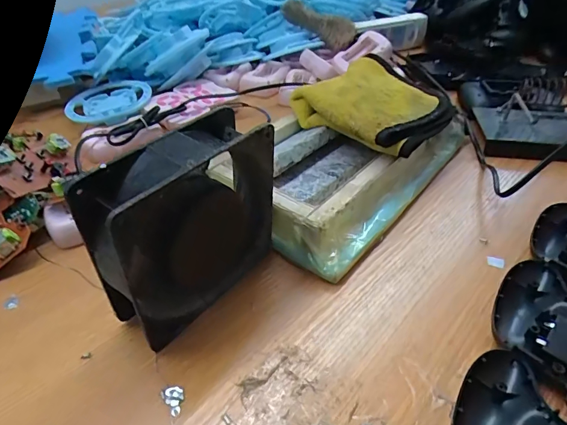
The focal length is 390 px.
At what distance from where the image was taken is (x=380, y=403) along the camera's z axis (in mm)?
231

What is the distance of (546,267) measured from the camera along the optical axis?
291 mm

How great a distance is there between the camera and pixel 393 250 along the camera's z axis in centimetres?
32.5

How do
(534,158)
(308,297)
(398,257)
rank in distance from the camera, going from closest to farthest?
(308,297) → (398,257) → (534,158)

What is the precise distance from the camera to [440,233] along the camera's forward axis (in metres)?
0.341

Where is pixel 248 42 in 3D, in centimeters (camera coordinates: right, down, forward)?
(-5.4, -26.2, 60.7)

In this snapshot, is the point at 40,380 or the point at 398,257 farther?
the point at 398,257

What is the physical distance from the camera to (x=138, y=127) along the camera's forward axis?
444 millimetres

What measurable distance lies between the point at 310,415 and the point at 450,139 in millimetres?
328

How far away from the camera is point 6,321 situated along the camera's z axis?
0.276m

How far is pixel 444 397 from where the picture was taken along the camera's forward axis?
9.17 inches

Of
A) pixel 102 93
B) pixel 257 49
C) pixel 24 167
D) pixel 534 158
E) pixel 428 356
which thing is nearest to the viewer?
pixel 428 356

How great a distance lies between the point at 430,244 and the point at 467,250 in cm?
3.0

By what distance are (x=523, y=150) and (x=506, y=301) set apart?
0.762 ft

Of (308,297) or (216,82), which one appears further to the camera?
(216,82)

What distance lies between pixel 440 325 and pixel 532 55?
63.5 centimetres

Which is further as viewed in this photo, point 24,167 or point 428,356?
point 24,167

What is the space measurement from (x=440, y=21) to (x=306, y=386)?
696 millimetres

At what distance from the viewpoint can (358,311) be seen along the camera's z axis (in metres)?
0.280

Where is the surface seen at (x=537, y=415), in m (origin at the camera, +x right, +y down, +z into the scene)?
(0.138, 0.110, 0.214)

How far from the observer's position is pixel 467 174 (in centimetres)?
41.4

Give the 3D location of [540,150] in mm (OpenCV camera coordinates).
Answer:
(278, -67, 426)

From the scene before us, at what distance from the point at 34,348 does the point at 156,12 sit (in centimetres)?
57.9
